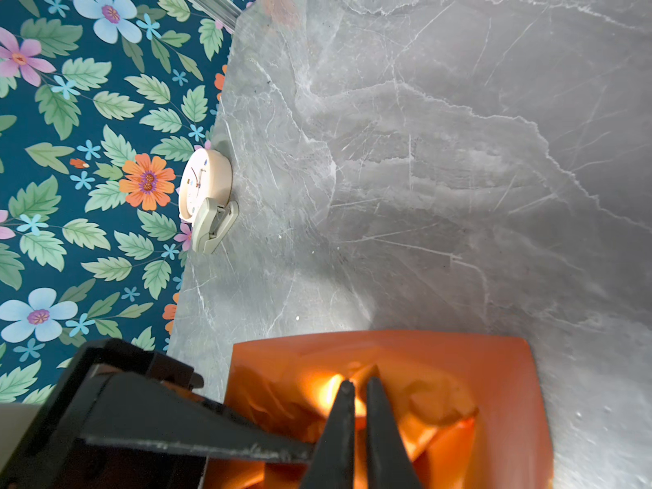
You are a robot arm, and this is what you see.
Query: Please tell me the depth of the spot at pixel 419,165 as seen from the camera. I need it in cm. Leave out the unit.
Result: 23.6
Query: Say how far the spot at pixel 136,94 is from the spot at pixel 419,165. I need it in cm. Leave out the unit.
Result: 61.6
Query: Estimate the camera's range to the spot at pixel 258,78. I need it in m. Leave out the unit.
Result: 0.473
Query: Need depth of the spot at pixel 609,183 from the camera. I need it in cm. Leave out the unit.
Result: 14.5
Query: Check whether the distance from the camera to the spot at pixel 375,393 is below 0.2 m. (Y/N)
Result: Y
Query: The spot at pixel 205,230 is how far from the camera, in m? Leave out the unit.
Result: 0.461
